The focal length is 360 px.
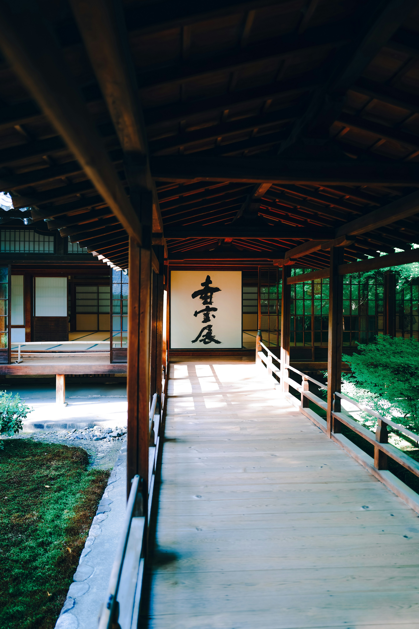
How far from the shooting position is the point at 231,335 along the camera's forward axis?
468 inches

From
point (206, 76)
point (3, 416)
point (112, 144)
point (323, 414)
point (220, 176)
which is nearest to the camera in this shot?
point (206, 76)

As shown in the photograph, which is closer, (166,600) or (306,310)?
(166,600)

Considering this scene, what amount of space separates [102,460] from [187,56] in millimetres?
6788

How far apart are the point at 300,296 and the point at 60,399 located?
26.0ft

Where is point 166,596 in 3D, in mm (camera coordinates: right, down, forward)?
(-279, 1829, 2340)

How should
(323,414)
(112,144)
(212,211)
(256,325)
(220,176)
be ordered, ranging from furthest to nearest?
(256,325)
(323,414)
(212,211)
(220,176)
(112,144)

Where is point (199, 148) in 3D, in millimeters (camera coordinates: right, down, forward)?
(-82, -1327, 2895)

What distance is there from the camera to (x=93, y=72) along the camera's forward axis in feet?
5.47

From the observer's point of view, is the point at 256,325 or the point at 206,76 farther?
the point at 256,325

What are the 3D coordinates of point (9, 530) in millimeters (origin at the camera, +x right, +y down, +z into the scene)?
(-2570, 2767, 4633)

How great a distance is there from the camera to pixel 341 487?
370 cm

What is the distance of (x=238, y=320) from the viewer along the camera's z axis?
1196 centimetres

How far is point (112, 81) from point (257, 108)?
1.57 metres

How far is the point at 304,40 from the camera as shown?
1926mm

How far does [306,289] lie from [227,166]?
9683 mm

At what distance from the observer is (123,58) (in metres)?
1.28

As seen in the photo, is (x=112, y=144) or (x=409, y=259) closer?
(x=112, y=144)

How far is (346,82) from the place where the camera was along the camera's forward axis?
2.22 metres

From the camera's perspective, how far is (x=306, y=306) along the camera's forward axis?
12.1 meters

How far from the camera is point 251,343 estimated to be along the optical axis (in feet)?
44.2

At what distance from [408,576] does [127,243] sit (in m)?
5.19

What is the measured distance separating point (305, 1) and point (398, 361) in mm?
6057
